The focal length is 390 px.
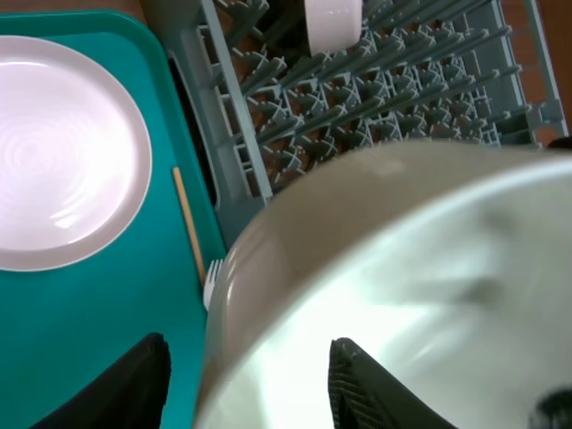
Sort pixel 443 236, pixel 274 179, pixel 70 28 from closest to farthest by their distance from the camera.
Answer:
pixel 443 236 → pixel 70 28 → pixel 274 179

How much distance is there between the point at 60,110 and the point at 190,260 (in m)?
0.175

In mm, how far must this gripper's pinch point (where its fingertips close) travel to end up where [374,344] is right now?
66

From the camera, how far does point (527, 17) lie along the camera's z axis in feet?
1.818

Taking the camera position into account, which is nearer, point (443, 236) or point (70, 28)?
point (443, 236)

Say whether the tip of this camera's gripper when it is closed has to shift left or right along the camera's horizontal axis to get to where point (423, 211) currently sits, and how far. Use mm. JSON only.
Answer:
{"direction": "right", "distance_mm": 34}

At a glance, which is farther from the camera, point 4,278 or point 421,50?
point 421,50

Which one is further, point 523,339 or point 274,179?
point 274,179

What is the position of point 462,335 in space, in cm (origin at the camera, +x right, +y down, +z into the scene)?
(6.2, 4.3, 14.3)

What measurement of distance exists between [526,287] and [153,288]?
0.961 feet

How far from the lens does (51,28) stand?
313mm

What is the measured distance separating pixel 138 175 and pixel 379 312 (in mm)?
264

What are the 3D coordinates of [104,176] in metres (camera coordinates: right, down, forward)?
(-0.160, -0.033, 0.327)

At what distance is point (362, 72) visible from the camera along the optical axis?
472 millimetres

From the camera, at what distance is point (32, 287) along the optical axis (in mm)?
294

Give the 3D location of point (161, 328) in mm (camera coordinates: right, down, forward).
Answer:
(-115, 105, 346)

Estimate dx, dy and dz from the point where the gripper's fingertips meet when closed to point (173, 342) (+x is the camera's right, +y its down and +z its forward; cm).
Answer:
(-9.5, 8.5, 25.7)

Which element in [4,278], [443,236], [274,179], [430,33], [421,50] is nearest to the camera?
[443,236]

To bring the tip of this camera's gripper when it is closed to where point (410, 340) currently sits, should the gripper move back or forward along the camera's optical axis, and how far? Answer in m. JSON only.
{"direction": "forward", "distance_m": 0.050}

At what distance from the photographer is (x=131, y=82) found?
350 millimetres

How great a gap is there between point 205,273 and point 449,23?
0.503 metres

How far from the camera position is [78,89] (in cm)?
31.9

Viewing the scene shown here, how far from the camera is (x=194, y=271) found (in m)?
0.368

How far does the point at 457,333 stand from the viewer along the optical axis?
144mm

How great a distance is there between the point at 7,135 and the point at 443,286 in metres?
0.328

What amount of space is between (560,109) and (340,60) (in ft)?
1.079

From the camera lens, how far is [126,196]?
1.093 ft
